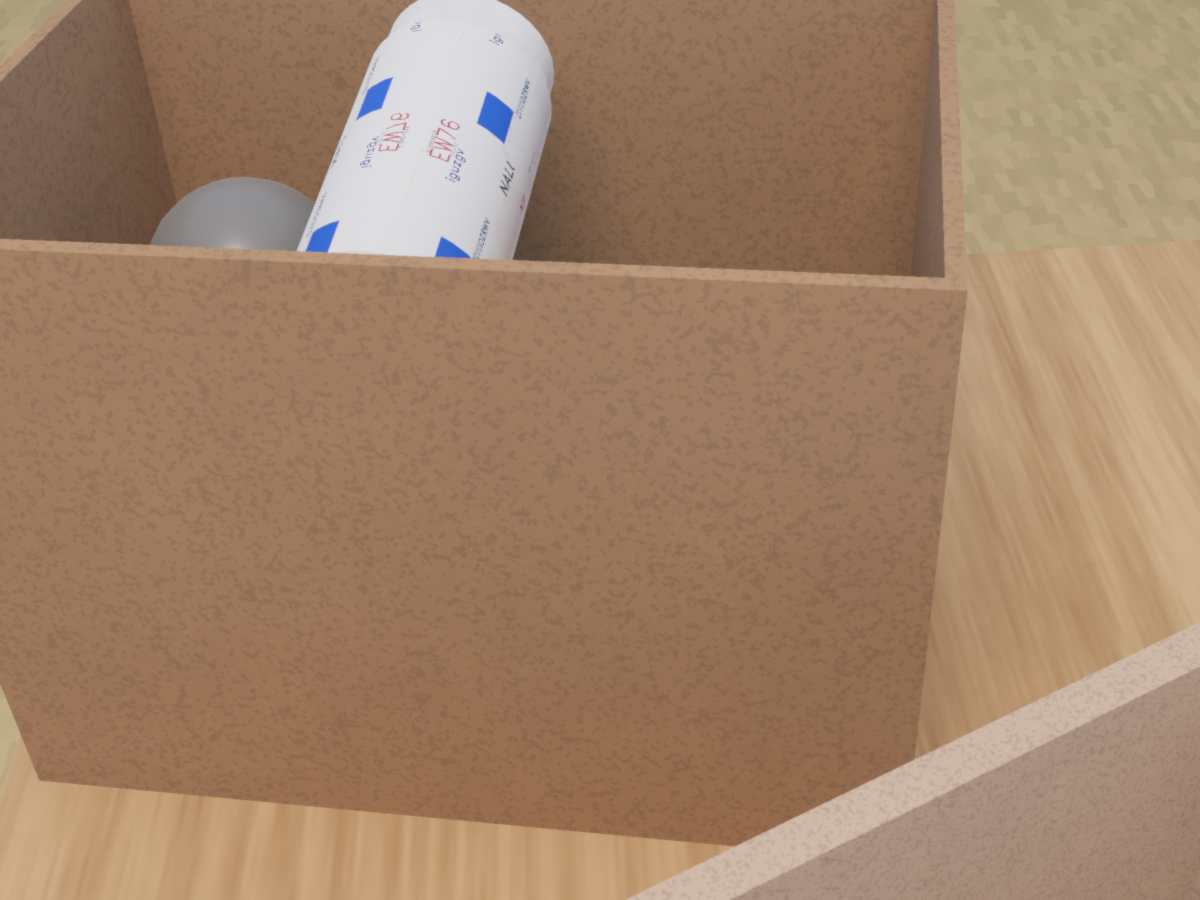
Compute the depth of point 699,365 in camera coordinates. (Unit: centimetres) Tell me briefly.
The z-distance from the camera to point 699,365 is 40.9 cm.
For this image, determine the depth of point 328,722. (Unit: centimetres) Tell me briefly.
Along the camera's viewing axis, point 328,722 is 52.0 cm out.
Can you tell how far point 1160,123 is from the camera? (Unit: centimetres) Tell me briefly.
The distance between the lens and point 1160,123 is 267.4 cm.
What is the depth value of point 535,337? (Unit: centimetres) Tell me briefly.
Measured from the camera, point 535,337 is 41.2 cm away.
